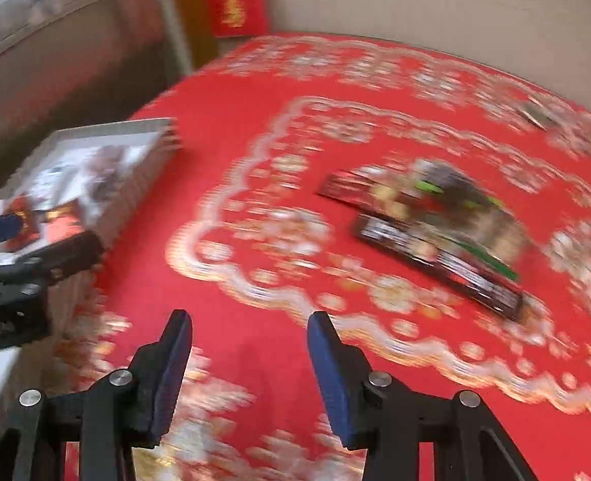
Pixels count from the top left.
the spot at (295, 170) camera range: 282 millimetres
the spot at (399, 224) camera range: 230 millimetres
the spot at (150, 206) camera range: 268 millimetres
